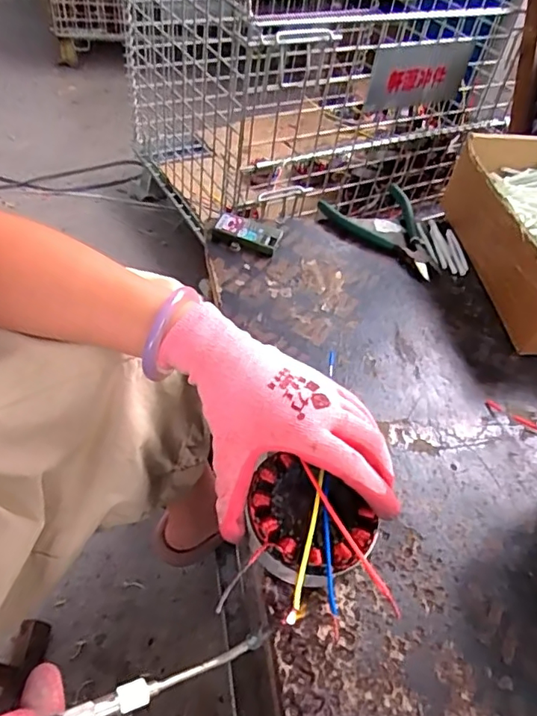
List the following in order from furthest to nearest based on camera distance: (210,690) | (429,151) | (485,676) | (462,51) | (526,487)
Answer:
(429,151) → (462,51) → (210,690) → (526,487) → (485,676)

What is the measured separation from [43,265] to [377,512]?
0.920ft

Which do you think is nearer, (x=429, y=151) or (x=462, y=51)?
(x=462, y=51)

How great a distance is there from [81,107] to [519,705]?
198.7 centimetres

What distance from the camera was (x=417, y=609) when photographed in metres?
0.348

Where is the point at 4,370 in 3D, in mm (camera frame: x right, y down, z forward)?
(-189, 9, 382)

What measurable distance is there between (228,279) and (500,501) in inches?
12.00

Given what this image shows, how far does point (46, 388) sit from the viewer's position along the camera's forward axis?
38.5 centimetres

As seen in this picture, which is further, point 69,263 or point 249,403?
point 69,263

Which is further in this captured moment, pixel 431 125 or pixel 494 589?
pixel 431 125

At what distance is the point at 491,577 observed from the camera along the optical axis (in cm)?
36.8

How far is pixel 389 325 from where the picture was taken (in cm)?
50.1

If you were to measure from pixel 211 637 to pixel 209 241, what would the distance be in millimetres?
606

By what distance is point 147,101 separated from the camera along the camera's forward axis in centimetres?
133.9

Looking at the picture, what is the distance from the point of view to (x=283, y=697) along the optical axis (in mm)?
306

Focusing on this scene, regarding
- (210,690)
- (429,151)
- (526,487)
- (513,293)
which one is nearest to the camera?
(526,487)

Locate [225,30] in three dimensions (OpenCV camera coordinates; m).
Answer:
(-0.084, -0.646, 1.051)

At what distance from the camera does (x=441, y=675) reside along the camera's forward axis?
1.066ft

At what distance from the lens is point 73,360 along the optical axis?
15.41 inches

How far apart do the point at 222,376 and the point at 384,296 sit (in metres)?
0.252

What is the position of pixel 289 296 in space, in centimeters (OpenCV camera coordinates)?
(2.0, -5.9, 51.0)

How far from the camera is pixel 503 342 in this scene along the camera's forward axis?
51.2 cm

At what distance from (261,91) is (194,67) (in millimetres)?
221
